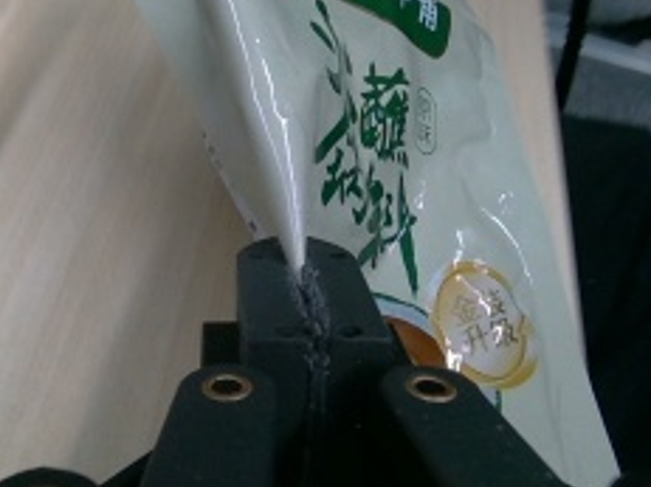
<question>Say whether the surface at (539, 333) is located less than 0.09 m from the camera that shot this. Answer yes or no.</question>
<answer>No.</answer>
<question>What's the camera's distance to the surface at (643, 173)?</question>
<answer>Roughly 31.4 cm.</answer>
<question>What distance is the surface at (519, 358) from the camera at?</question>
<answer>Roughly 15.0 cm.</answer>
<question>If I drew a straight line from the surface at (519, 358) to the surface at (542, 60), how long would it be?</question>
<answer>Roughly 12.8 cm.</answer>
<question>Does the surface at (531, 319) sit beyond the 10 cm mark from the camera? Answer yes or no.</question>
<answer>Yes.</answer>
